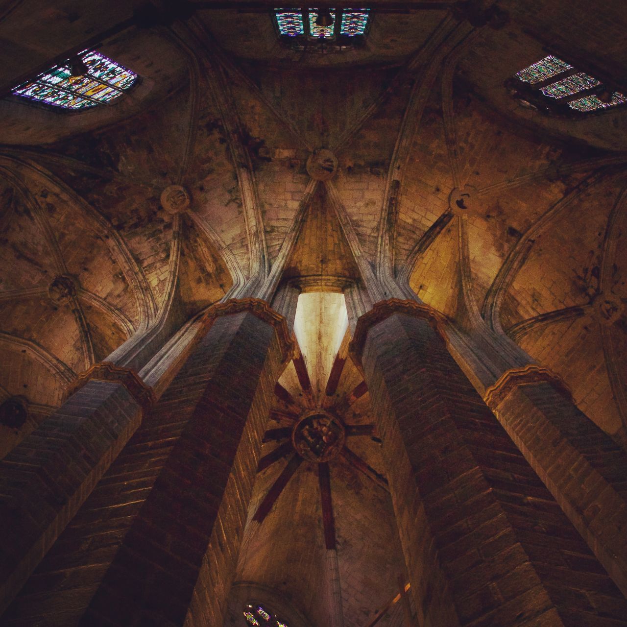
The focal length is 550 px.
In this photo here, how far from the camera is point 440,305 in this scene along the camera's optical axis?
35.7 feet

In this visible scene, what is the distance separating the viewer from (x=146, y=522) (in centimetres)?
335

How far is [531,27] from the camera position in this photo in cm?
834

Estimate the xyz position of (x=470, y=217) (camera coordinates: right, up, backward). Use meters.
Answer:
(3.16, 1.93, -11.11)

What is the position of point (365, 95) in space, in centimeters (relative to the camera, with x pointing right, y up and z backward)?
(106, 445, -1126)

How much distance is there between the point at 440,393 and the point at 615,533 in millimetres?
1727

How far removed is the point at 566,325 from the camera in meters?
11.2

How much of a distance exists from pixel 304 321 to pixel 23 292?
600 centimetres

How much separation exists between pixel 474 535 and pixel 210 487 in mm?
1829

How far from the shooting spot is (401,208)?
1078 centimetres

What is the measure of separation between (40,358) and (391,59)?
9530 millimetres

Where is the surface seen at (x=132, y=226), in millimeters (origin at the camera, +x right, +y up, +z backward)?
(-3742, 1808, -11414)

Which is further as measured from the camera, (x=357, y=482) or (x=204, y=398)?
(x=357, y=482)

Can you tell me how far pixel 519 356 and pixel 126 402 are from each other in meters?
5.36

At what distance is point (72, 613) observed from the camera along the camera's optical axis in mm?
2639

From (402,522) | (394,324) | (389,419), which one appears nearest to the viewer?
(402,522)

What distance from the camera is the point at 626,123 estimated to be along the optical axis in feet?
32.0

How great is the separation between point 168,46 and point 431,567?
9.94 metres

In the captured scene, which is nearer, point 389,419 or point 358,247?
point 389,419

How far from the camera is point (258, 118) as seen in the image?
36.9ft

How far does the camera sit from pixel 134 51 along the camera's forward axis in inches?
382

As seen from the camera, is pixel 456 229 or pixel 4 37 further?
pixel 456 229

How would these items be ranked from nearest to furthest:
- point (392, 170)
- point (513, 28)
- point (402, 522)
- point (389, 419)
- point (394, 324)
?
point (402, 522)
point (389, 419)
point (394, 324)
point (513, 28)
point (392, 170)
